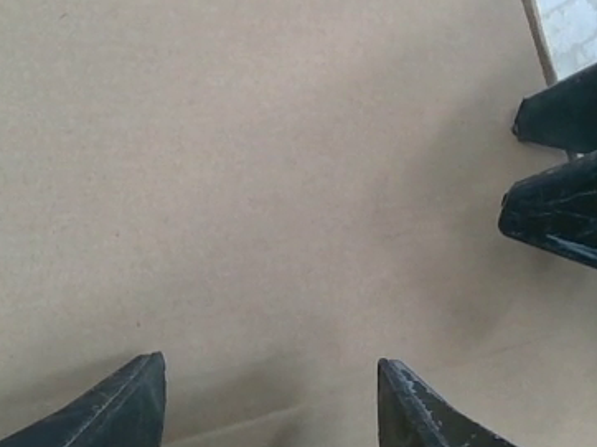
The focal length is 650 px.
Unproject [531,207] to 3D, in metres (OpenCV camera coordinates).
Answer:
(0.056, -0.004, 0.153)

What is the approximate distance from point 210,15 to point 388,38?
0.062m

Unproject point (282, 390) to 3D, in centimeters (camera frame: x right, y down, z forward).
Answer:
(-0.4, 4.3, 16.4)

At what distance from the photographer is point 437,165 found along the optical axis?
0.684 ft

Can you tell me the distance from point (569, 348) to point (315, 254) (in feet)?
0.340

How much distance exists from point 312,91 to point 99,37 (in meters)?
0.061

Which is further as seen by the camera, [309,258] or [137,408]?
[309,258]

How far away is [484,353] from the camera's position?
0.653 feet

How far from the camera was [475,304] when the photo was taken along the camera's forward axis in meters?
0.202

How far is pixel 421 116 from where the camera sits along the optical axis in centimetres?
21.0

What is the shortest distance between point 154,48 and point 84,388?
8.7 cm

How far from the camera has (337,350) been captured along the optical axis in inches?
6.86

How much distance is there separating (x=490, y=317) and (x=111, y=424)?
13.6cm

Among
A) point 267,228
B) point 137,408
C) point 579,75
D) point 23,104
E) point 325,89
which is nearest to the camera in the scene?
point 137,408

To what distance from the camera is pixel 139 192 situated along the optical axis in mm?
157

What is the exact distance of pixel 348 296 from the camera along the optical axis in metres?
0.180

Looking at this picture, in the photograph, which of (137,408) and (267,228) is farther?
(267,228)

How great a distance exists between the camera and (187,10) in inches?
6.94

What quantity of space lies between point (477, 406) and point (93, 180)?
0.129 metres

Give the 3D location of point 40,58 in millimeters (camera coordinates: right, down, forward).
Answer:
(-60, -38, 153)

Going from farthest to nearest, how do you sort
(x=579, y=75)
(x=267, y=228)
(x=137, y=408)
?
(x=579, y=75)
(x=267, y=228)
(x=137, y=408)

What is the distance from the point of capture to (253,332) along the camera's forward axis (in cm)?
16.3

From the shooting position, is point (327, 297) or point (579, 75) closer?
point (327, 297)
